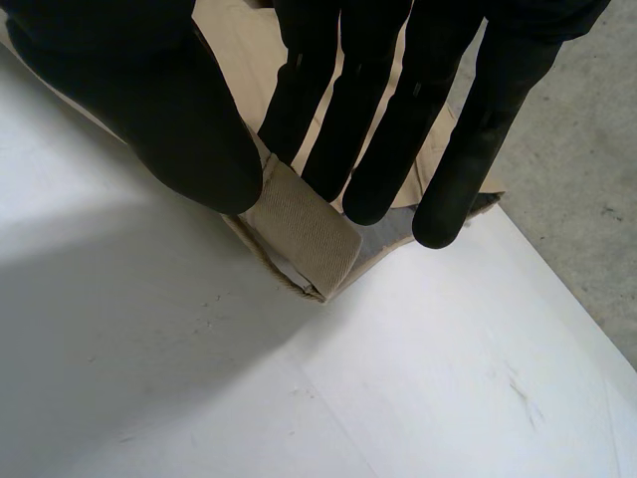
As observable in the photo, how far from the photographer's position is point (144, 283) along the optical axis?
0.458ft

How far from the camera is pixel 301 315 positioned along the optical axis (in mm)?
180

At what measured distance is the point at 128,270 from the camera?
139 millimetres

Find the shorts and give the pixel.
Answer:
(304, 229)

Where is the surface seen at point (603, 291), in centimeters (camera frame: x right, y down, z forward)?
(42.1, 8.1, 56.6)

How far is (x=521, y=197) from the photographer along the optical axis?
0.594m

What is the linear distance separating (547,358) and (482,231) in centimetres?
15.5

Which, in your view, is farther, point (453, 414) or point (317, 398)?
point (453, 414)

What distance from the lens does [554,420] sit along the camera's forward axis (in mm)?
283

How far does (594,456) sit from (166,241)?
1.131 feet

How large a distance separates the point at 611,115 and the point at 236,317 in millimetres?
587

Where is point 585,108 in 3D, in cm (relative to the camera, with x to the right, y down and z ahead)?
(36.7, -17.4, 52.7)

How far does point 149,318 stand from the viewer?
0.134 m

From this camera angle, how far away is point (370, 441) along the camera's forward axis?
164 millimetres

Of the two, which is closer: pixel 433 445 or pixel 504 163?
pixel 433 445

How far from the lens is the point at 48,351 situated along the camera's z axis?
0.109 metres

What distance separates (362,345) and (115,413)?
11.7cm

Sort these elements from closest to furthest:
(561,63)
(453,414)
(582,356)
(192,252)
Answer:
(192,252)
(453,414)
(582,356)
(561,63)
